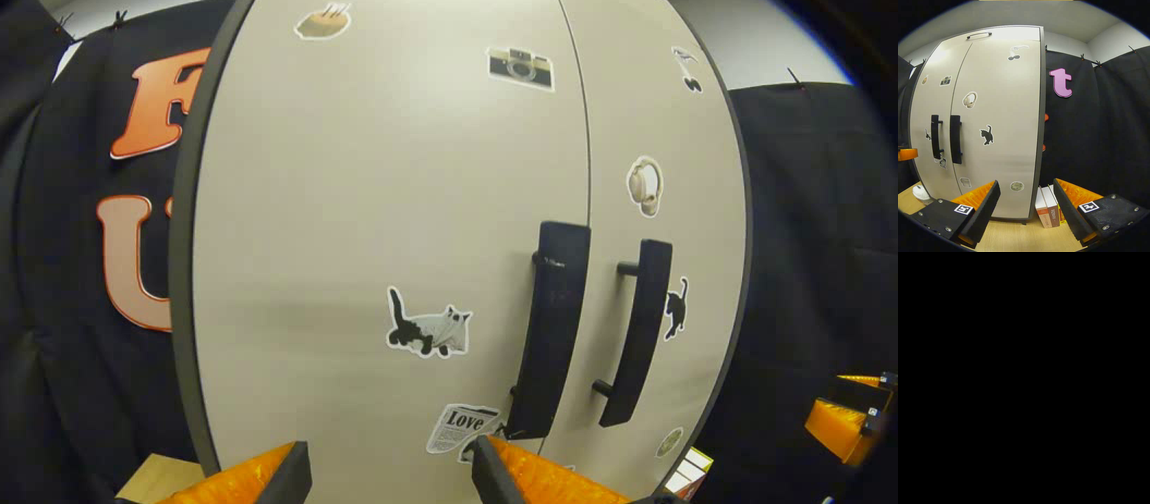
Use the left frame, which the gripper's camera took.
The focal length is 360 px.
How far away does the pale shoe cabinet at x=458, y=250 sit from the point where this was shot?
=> roughly 8.4 in
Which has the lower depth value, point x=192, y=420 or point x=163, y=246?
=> point x=192, y=420
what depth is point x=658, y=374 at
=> roughly 10.7 in
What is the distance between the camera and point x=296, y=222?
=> roughly 7.5 in
